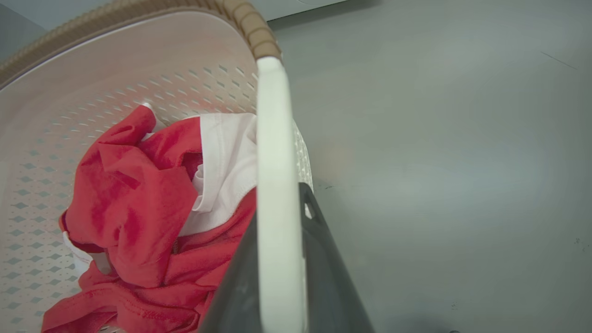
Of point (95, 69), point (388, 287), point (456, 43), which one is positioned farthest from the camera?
point (456, 43)

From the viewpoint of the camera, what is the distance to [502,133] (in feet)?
1.011

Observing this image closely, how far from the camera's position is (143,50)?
151 mm

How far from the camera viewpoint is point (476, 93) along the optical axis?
1.078 ft

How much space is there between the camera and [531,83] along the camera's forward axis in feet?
1.041

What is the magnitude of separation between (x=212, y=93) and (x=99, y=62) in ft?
0.264

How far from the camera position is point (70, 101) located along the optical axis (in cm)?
18.5

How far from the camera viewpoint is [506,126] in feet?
1.025

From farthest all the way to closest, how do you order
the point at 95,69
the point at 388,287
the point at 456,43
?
1. the point at 456,43
2. the point at 388,287
3. the point at 95,69

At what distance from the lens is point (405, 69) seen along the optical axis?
29.4 centimetres

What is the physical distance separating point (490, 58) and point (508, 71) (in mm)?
33

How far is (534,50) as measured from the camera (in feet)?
1.053

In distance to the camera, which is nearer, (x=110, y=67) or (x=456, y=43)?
(x=110, y=67)

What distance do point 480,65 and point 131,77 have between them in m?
0.459

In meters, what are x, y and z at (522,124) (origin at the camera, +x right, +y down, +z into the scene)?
(0.321, -0.084, 0.308)

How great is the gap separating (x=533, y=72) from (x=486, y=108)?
94 millimetres

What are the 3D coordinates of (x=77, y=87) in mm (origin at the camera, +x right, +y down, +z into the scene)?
(-177, -78, 174)

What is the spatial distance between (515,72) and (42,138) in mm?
598

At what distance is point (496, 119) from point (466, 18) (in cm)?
18.5

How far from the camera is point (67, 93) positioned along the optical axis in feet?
0.582

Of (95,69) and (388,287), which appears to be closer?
(95,69)

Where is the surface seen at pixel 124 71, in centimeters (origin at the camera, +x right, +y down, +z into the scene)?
(-13.0, -8.5, 16.6)
